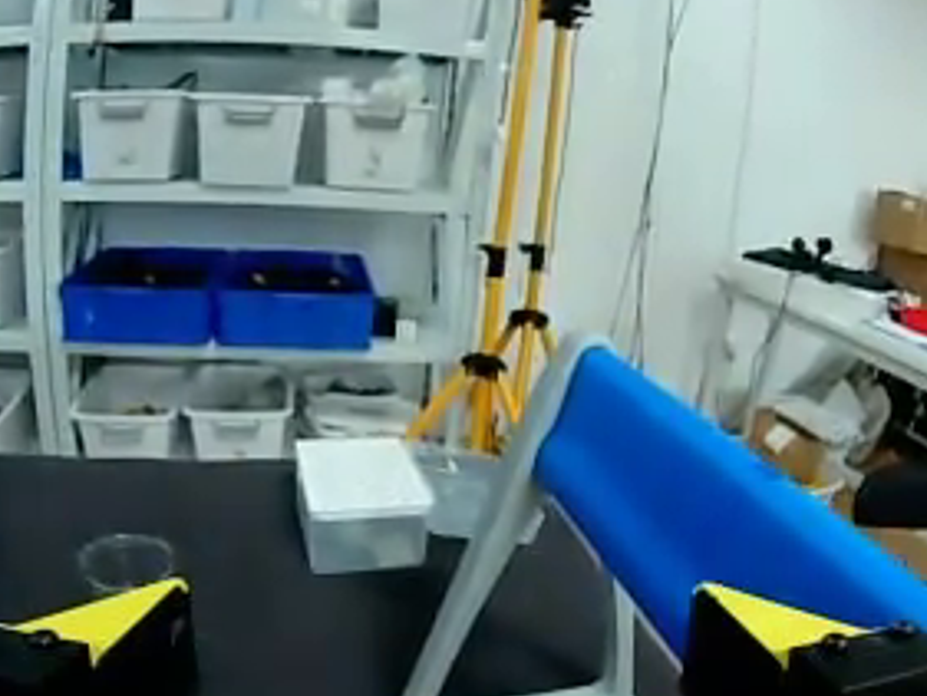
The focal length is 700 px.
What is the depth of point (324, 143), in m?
1.694
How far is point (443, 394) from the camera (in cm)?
182.8
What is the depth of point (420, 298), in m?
2.416
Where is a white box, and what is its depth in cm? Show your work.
Pixel: (361, 506)
Endpoints: (297, 510), (432, 496)
Size in pixels = sqrt((432 - 297)^2 + (510 - 496)^2) = 136 px
Real size: about 11.3 cm
Depth = focal length * real size / size in pixels = 700 * 11.3 / 136 = 58.2 cm
